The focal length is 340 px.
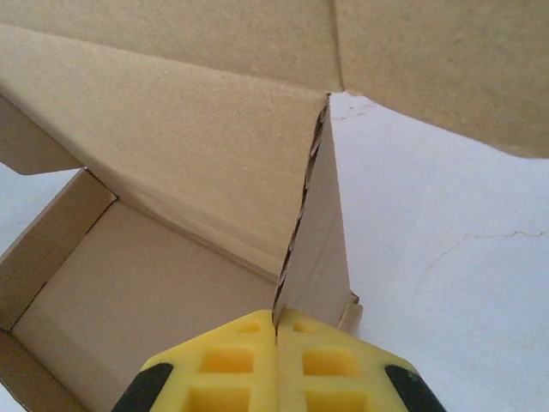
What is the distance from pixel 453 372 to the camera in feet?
0.748

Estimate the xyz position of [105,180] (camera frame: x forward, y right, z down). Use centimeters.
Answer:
(30.3, -15.1, -2.3)

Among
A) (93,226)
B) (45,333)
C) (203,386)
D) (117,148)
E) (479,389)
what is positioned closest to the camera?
(203,386)

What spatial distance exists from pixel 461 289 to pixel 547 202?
0.106 metres

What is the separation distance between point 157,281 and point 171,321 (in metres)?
0.037

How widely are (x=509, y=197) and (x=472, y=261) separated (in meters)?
0.069

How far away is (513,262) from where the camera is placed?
0.835 feet

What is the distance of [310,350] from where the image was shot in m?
0.068

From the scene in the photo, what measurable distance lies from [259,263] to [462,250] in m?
0.162

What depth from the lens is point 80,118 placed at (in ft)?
0.610

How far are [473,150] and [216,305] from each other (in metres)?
0.268

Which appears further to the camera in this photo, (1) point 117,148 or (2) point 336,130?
(2) point 336,130

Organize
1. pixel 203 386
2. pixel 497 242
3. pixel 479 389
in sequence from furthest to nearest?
1. pixel 497 242
2. pixel 479 389
3. pixel 203 386

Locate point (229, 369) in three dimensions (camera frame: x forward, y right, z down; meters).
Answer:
(0.070, -0.009, 0.034)

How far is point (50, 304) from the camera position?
0.304 m

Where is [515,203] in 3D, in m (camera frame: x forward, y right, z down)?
(0.276, 0.201, -0.002)

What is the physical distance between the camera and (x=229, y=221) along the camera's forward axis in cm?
19.6

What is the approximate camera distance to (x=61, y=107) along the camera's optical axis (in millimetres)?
189

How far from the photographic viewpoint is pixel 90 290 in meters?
0.300

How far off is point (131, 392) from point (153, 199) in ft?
0.702

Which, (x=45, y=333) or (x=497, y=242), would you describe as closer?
(x=497, y=242)

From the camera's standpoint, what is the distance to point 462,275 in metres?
0.258
